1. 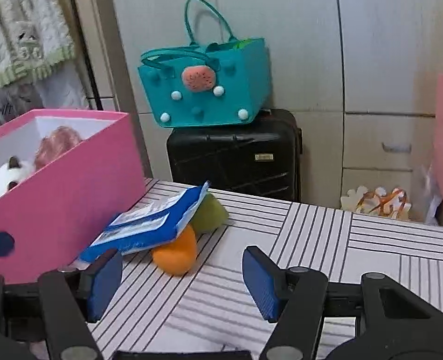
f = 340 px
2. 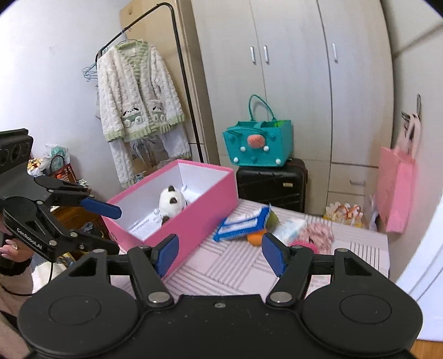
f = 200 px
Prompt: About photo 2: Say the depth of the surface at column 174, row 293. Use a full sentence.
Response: The distance from the camera to the surface at column 174, row 293 is 351 mm.

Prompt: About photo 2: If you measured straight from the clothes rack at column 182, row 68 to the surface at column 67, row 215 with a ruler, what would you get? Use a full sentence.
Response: The segment joining the clothes rack at column 182, row 68 and the surface at column 67, row 215 has a length of 1180 mm.

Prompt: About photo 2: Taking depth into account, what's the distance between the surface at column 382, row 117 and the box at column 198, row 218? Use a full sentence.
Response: The 3D distance between the surface at column 382, row 117 and the box at column 198, row 218 comes to 1028 mm.

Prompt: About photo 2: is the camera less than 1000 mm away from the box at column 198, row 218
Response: yes

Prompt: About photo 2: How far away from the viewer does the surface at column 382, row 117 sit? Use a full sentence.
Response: The range from the camera to the surface at column 382, row 117 is 754 mm.

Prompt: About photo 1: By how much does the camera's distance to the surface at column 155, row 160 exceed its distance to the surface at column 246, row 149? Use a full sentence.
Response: The difference in camera distance, the surface at column 155, row 160 minus the surface at column 246, row 149, is 397 mm.

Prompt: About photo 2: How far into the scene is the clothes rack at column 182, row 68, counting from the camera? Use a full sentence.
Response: The picture puts the clothes rack at column 182, row 68 at a depth of 890 mm.

